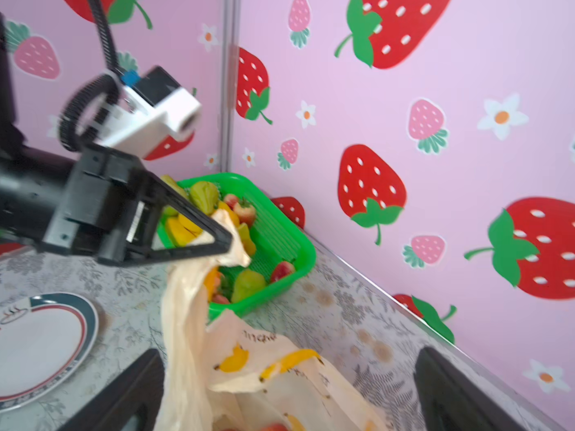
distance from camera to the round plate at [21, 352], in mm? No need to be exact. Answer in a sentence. Seen from the camera, the round plate at [21, 352] lies at a depth of 434 mm.
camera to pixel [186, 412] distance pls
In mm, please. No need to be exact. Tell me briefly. The scene depth at pixel [186, 412] is 217 mm.
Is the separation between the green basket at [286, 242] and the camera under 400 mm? no
